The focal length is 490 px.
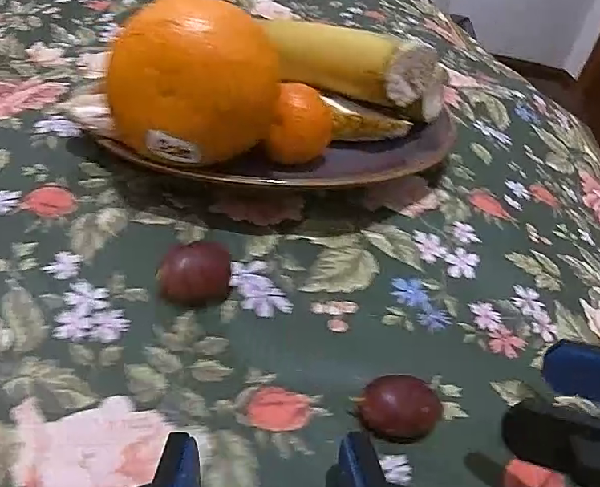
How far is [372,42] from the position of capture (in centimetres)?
21.6

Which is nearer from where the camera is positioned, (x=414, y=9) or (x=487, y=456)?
(x=487, y=456)

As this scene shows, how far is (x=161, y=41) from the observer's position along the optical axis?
152mm

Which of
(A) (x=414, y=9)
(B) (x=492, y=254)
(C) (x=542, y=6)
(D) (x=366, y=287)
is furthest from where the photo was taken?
(C) (x=542, y=6)

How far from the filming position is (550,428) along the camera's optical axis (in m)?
0.11

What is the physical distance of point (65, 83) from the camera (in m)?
0.27

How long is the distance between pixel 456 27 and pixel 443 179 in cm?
37.9

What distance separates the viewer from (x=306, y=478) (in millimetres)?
128

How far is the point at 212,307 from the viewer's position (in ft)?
0.55

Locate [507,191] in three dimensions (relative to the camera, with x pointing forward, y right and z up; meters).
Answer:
(0.257, 0.114, 0.032)

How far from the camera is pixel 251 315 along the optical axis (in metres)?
0.17

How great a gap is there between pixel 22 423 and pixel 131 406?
34mm

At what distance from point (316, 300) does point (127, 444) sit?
8.5cm

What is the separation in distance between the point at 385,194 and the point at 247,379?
0.12 metres

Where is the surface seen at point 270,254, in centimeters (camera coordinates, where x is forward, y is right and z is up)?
(19.3, -1.1, -0.4)

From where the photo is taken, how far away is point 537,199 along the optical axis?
0.26 meters

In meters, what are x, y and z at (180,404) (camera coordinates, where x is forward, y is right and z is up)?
(0.138, -0.036, -0.047)

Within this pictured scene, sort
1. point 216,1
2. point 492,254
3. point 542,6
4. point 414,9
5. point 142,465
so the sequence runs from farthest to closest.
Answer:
point 542,6, point 414,9, point 492,254, point 216,1, point 142,465

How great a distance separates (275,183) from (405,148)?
0.286ft

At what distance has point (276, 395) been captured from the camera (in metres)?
0.15

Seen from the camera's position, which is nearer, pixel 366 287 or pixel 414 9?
pixel 366 287

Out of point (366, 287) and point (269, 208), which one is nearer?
point (366, 287)

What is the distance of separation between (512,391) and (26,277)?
180 millimetres
